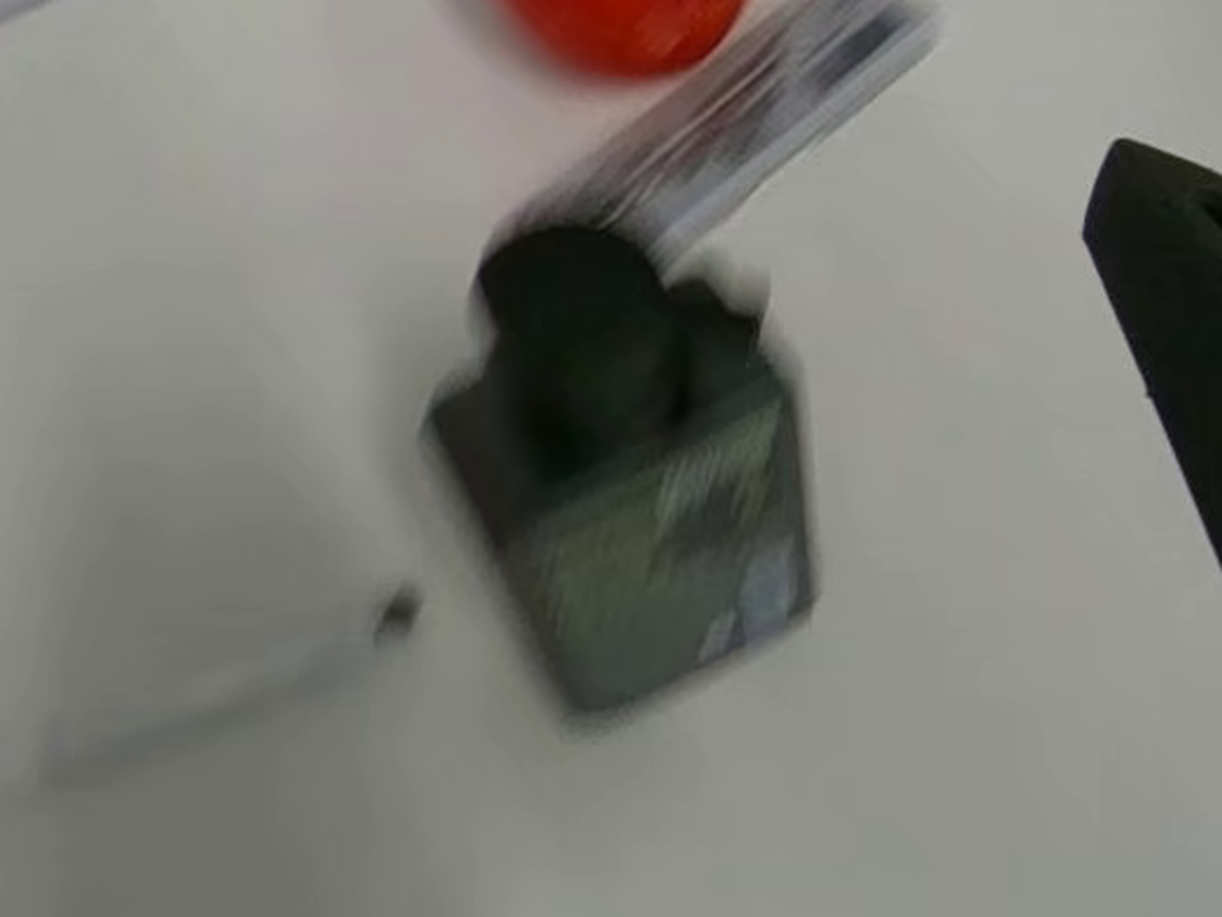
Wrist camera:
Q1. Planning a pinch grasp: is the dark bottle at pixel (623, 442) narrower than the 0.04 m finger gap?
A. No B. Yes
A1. A

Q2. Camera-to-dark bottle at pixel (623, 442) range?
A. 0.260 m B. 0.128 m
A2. A

